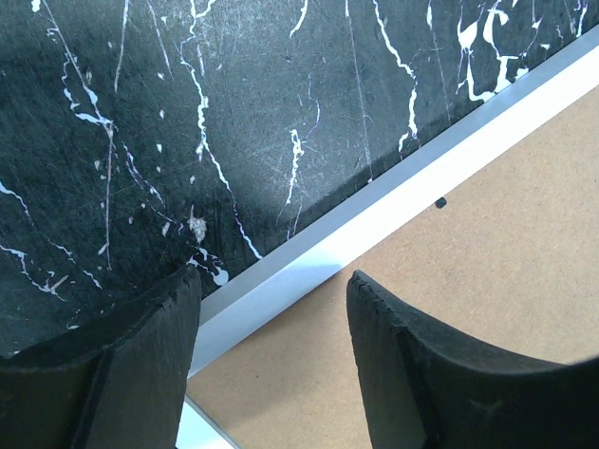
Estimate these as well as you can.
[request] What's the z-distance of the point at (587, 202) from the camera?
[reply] The point at (587, 202) sits about 8.0 in away.
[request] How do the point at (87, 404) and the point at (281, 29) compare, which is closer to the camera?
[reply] The point at (87, 404) is the nearer one.
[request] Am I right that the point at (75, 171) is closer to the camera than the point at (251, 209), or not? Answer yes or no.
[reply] yes
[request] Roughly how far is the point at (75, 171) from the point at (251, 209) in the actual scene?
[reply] 2.3 in or so.
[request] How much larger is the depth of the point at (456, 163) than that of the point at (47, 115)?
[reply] The point at (456, 163) is 1.9 in farther back.
